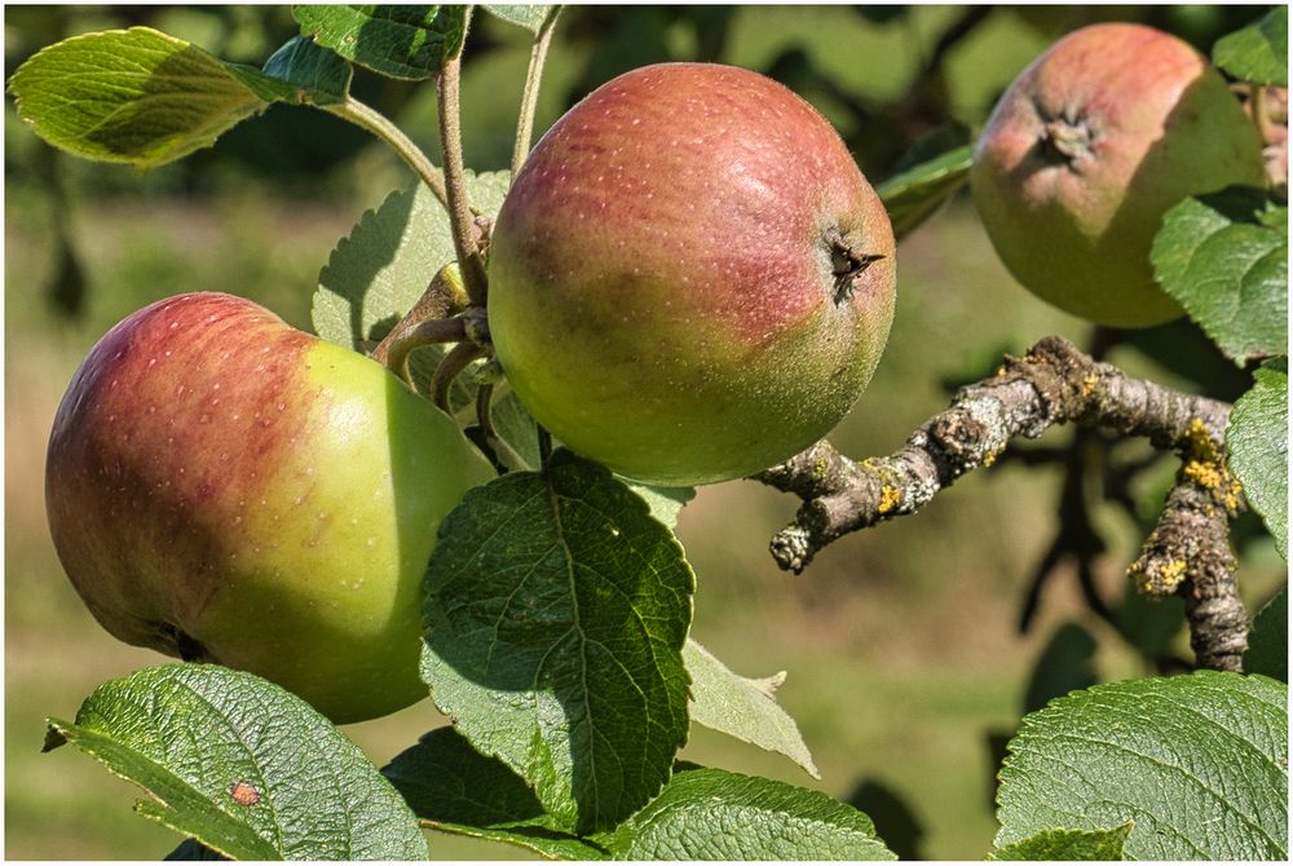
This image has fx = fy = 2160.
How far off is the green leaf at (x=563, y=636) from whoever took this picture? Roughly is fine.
Roughly 36 centimetres

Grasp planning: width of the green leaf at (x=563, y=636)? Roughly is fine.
Roughly 5 centimetres

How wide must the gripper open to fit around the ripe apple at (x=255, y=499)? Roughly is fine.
Roughly 7 centimetres

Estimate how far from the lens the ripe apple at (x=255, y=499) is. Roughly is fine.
Roughly 36 centimetres

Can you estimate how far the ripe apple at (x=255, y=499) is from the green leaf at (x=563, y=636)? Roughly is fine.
Roughly 6 centimetres

